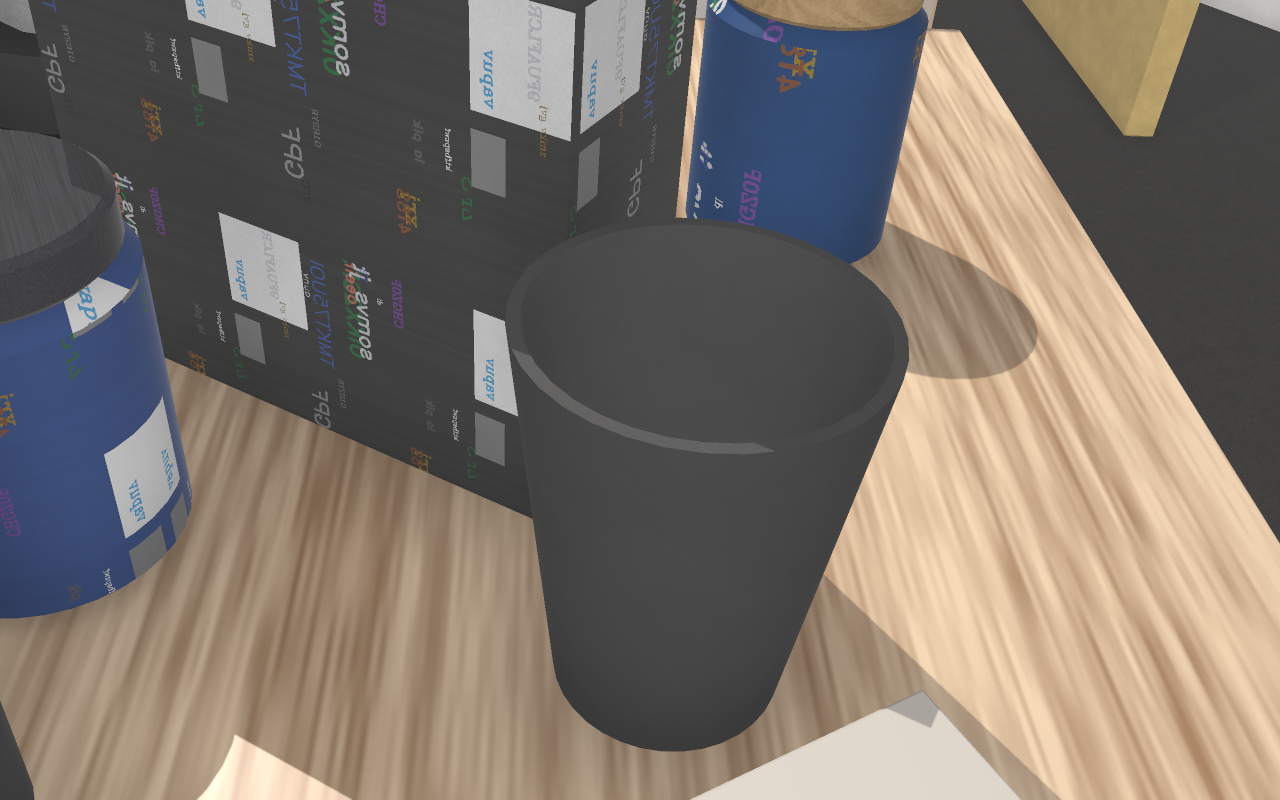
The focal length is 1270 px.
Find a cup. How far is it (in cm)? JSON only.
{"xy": [683, 523], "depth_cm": 24.3}
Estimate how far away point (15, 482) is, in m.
0.289
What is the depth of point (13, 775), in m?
0.265
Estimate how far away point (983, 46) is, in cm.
302.2
